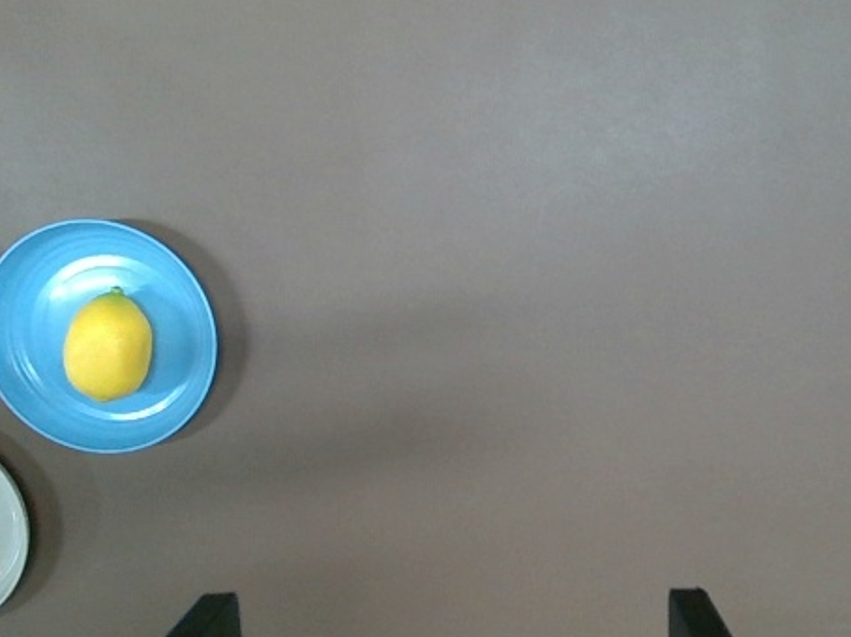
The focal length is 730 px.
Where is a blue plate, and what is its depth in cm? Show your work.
Location: (169, 413)
Edges: (97, 220), (97, 452)
Size in pixels = 452 - 220 = 232 px
Physical size: about 19.6 cm
Distance from the camera = focal length * physical size / size in pixels = 730 * 19.6 / 232 = 61.7 cm
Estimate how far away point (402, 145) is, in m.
0.594
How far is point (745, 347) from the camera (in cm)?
62.4
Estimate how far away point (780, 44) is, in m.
0.581
